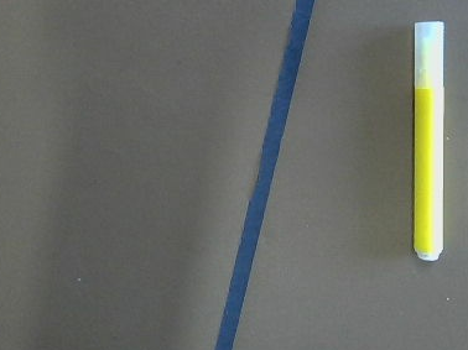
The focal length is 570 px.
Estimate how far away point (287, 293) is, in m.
0.339
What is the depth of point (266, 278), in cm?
33.8
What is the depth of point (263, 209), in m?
0.333
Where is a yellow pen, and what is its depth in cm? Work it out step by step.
Pixel: (429, 144)
Endpoints: (428, 22), (428, 260)
Apparent span = 260 − 22 = 238 px
Actual span ≈ 13.3 cm
Distance = focal length × actual span / apparent span = 570 × 13.3 / 238 = 31.9 cm
